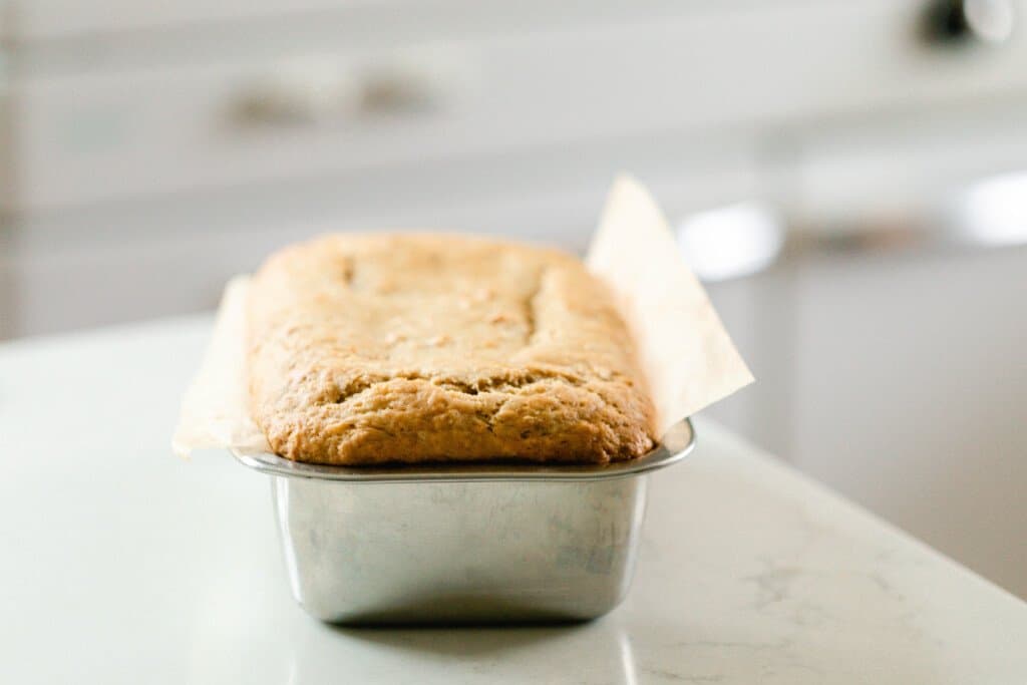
(1) Let me know the length of the drawer handle at (337, 93).
A: 56.8 centimeters
B: 28.0 centimeters
C: 115.0 centimeters
D: 13.8 centimeters
Solution: D
(2) What depth would a depth sensor at the camera report for the metal loaf pan?
A: 102.3 centimeters
B: 49.9 centimeters
Solution: B
(3) Please tell me the depth of the drawer handle at (337, 93) as seen from the camera.
A: 20.3 centimeters
B: 64.9 centimeters
C: 36.3 centimeters
D: 116.2 centimeters
Solution: D
